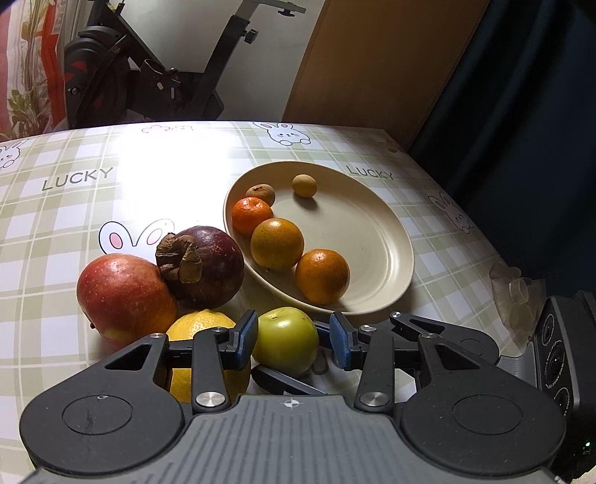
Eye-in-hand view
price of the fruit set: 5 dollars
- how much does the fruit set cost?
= the fruit set costs 5 dollars.
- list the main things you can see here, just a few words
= fruit, plate, checked tablecloth, gripper, exercise bike, curtains
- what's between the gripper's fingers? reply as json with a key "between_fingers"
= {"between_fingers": "green fruit"}
- nearer the camera? the tablecloth at x=56, y=223 or the green fruit at x=287, y=341
= green fruit
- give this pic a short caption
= robot gripper reaching over a table of fruit
- In this picture, how far from the camera is the apple at x=125, y=294? Report lengths in centimeters. A rough figure will do.
= 13
- Which is nearest the camera out of the mangosteen at x=203, y=266 and point x=278, y=28?
= mangosteen at x=203, y=266
- Depth of the plate at x=376, y=238 from the viewer? Report lengths in centimeters. A rough figure will do.
= 30
